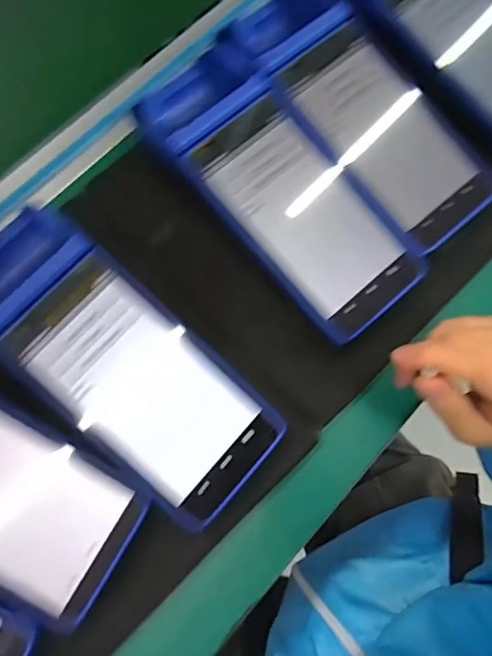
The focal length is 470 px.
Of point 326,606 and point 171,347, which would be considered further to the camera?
point 326,606

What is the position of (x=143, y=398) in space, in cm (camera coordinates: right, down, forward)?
(-6.0, 4.1, 27.7)

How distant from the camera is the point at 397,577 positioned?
1.220ft

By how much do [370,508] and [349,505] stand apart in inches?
0.87

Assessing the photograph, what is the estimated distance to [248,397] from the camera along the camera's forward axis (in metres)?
0.29

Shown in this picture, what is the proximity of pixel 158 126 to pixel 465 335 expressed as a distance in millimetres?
227

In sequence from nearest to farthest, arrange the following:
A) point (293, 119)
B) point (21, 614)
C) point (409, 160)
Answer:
point (21, 614) → point (293, 119) → point (409, 160)

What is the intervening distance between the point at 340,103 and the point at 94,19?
84.4cm

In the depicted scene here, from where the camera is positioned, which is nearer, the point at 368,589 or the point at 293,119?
the point at 293,119

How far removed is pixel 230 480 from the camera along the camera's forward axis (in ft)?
0.91

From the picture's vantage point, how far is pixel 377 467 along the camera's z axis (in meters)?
0.50

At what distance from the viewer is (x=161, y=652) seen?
293mm

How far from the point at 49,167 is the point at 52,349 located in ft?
0.55

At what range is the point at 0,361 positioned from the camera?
0.881ft

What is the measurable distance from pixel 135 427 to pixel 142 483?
0.03 metres

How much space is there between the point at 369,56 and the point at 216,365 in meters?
0.24

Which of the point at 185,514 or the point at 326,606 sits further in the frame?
the point at 326,606

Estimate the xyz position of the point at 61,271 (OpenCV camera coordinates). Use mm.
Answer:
(-111, -34, 282)

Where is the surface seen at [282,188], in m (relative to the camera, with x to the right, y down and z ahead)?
(0.024, -0.091, 0.307)

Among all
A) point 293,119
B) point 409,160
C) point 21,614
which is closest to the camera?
point 21,614

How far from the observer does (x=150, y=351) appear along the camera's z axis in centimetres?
28.2

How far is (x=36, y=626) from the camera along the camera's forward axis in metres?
0.26

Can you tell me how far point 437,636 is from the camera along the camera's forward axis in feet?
0.90
